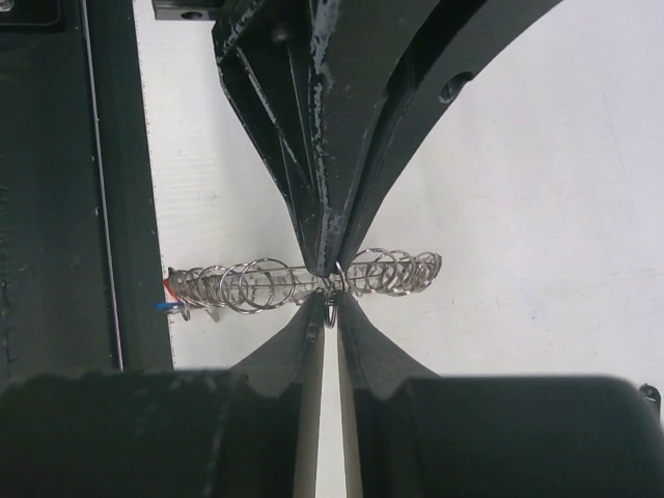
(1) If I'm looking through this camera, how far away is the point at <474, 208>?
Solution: Roughly 0.36 m
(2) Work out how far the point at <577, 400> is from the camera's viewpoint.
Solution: Roughly 0.03 m
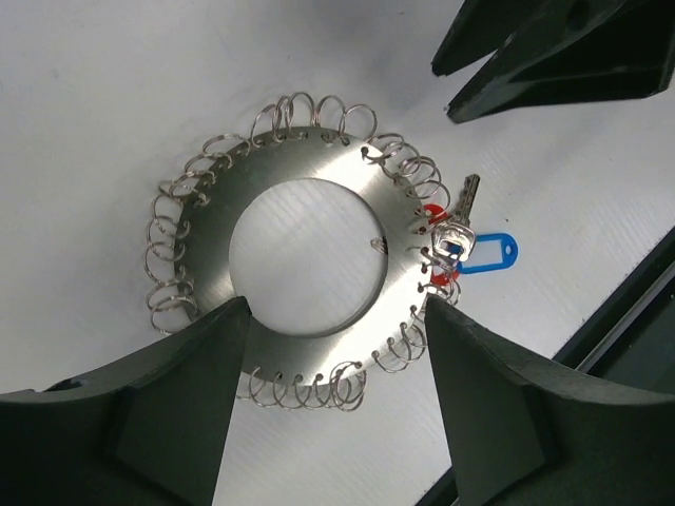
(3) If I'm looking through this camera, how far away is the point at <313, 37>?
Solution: Roughly 0.21 m
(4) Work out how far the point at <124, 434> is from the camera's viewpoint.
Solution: Roughly 0.07 m
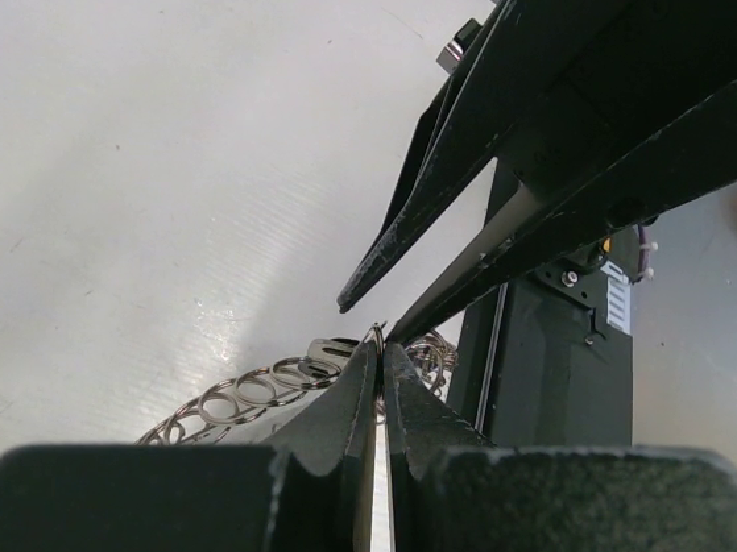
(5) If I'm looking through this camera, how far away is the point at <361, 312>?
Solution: Roughly 0.35 m
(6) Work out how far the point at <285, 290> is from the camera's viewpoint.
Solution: Roughly 0.33 m
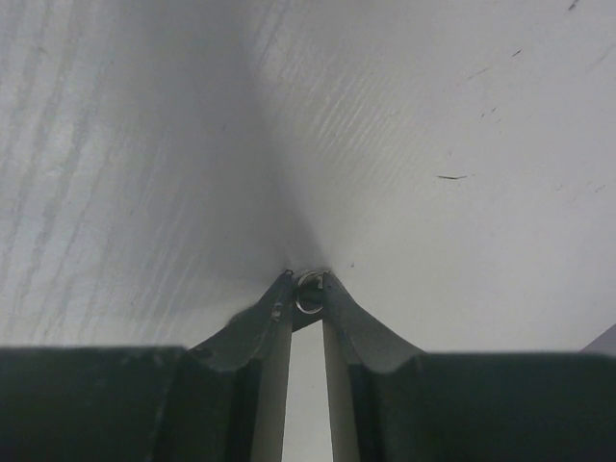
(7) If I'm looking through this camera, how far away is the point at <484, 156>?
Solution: Roughly 0.15 m
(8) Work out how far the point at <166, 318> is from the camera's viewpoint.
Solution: Roughly 0.15 m
